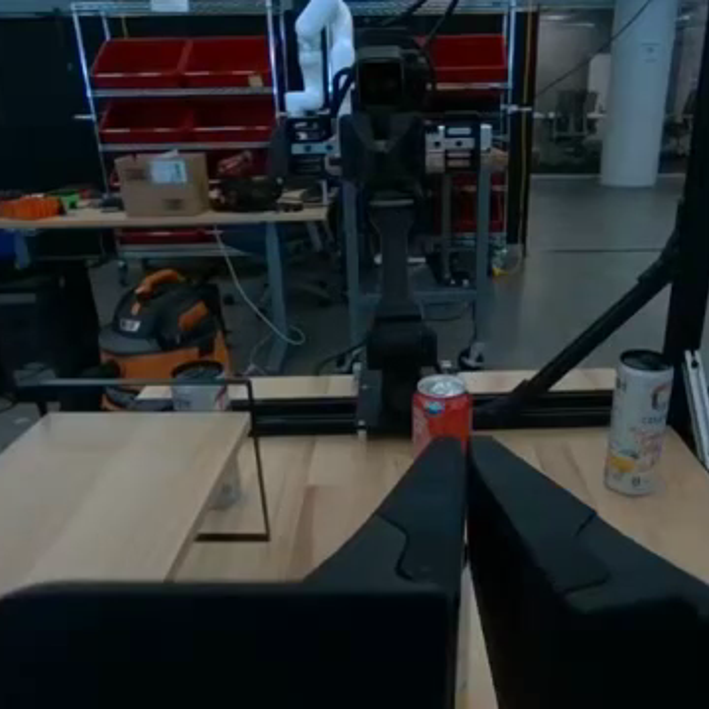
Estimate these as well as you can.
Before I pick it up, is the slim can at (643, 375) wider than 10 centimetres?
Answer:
No.
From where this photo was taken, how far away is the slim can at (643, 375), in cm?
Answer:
65.5 centimetres.
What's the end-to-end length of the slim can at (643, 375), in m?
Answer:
0.158 metres.
